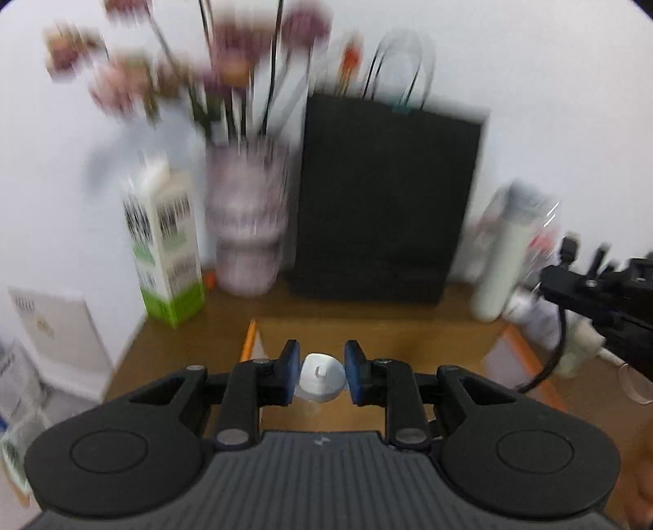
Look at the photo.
depth of the brown wooden desk at pixel (367, 338)
A rough figure will do. Use a full sentence.

The brown wooden desk at pixel (367, 338) is at a depth of 34 cm.

What is the depth value of the surface at (164, 124)? A rough figure will do. Use a full sentence.

The distance between the camera and the surface at (164, 124) comes out to 44 cm.

How far off is the green-and-white carton at pixel (165, 244) from whoever took this picture? A rough figure will do. Use a full sentence.

The green-and-white carton at pixel (165, 244) sits 34 cm from the camera.

What's the camera depth reading for the black paper bag at pixel (383, 195)? A rough figure will do. Use a full sentence.

The black paper bag at pixel (383, 195) sits 41 cm from the camera.

